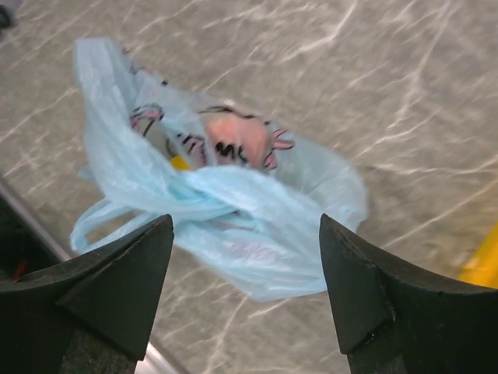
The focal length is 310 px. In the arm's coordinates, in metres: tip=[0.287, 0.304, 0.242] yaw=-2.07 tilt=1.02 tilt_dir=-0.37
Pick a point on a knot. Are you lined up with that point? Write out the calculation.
Knot: pixel (189, 189)
Where the gripper would land if lowered vertically: (274, 224)
Offset right in the picture ≈ -0.065 m
Offset up in the picture ≈ 0.027 m
Picture right, in the arm's axes = (cos(yaw), sin(yaw)) = (cos(-2.07), sin(-2.07)) = (-0.479, -0.878)
Picture up, in the arm's axes = (-sin(yaw), cos(yaw)) = (0.878, -0.479)
Move = offset right × picture right + offset up × picture up = -0.065 × (-0.479, -0.878) + 0.027 × (0.878, -0.479) = (0.055, 0.044) m
Goal = tip + move = (0.287, 0.304) + (0.055, 0.044) = (0.342, 0.348) m
Distance to move = √(0.055² + 0.044²) = 0.070 m
Lined up (within 0.02 m)? 0.070 ≥ 0.02, so no
